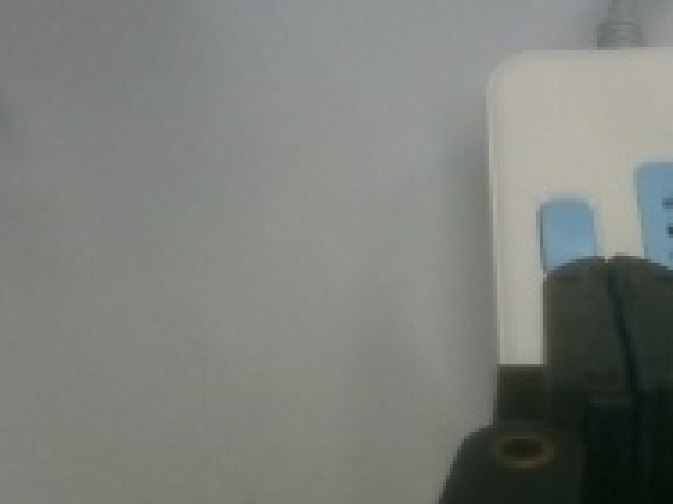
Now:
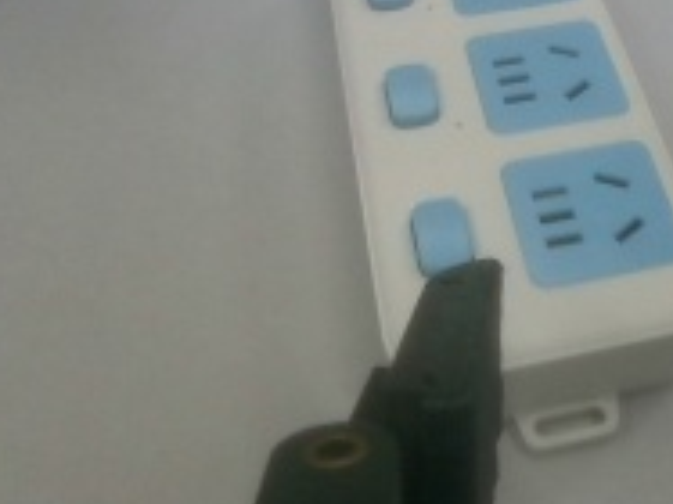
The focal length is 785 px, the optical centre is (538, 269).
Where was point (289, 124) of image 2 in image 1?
[417, 360]
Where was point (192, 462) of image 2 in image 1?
out of view
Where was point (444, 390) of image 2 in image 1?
on the gripper
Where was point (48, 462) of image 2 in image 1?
out of view
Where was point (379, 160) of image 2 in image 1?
out of view
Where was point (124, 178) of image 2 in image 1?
[218, 412]
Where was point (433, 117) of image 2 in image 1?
hidden
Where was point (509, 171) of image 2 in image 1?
out of view
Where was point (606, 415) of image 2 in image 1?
out of view
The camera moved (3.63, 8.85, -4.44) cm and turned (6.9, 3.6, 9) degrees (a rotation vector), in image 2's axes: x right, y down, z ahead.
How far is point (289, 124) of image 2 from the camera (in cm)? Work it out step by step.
Same point in image 1: (417, 360)
Lens distortion: small
With the camera's turn undone = (417, 360) rotated by (-6.9, -3.6, -9) degrees = (387, 481)
Shift in y = 481 - 124 = 357 px
Pixels from centre = 481 - 269 = 212 px
Depth = (focal length * move down - pixels from centre * move ahead) / shift = (785 * 8.85 - 212 * (-4.44)) / 357 = (6947.25 - (-941.28)) / 357 = 7888.53 / 357 = 22.1 cm
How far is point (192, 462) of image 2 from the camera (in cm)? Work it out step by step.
Same point in image 1: out of view, so can't triangulate
Depth by eye ≈ 17.0 cm
